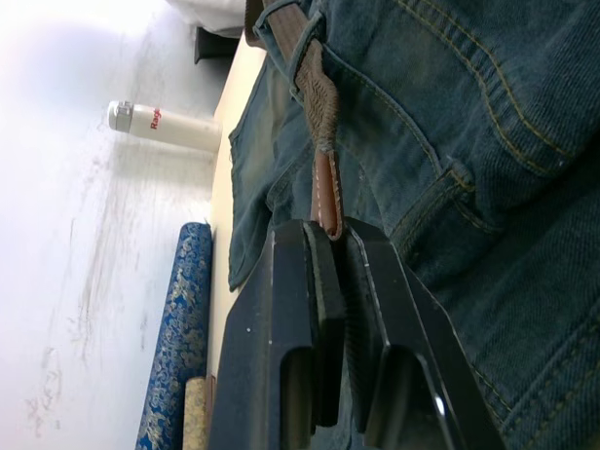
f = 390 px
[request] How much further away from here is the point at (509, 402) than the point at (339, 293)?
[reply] by 36mm
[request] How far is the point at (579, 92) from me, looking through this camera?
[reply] Roughly 87mm.
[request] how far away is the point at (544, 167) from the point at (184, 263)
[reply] My estimate is 592mm.
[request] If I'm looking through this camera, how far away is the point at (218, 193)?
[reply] Maybe 711mm.
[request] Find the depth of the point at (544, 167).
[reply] Approximately 93mm.
